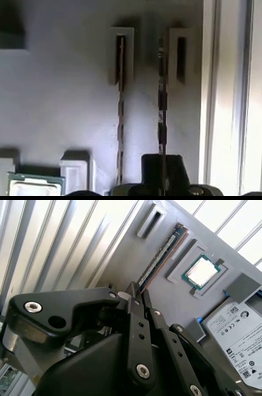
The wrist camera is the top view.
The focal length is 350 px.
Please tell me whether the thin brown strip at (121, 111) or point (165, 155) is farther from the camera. The thin brown strip at (121, 111)
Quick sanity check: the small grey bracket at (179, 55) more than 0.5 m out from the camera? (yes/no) No
